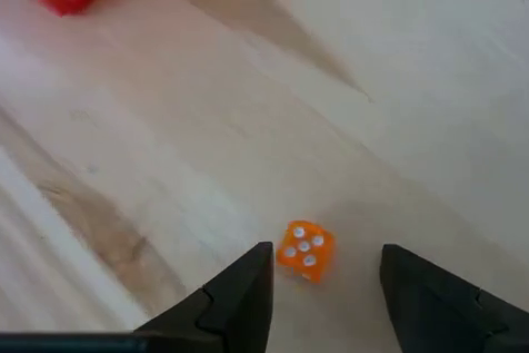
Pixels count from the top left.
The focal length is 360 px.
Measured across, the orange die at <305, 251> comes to 1.7 cm.
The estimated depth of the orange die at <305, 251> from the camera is 11.2 cm.
